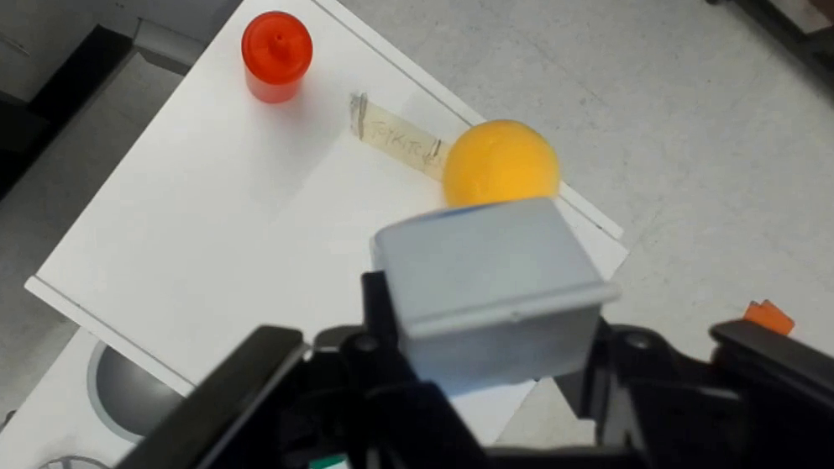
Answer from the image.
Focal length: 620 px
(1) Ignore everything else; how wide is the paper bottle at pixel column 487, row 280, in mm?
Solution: Maybe 47 millimetres.
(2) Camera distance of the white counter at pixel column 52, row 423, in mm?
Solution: 746 millimetres, roughly.
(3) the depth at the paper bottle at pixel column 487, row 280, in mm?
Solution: It's 138 millimetres away.
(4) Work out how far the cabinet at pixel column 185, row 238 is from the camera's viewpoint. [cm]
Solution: I'd estimate 38.3 centimetres.
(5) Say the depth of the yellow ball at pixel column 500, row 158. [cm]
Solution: About 34.3 centimetres from the camera.
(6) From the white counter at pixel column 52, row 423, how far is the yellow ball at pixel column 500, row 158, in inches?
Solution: Somewhere around 26.0 inches.
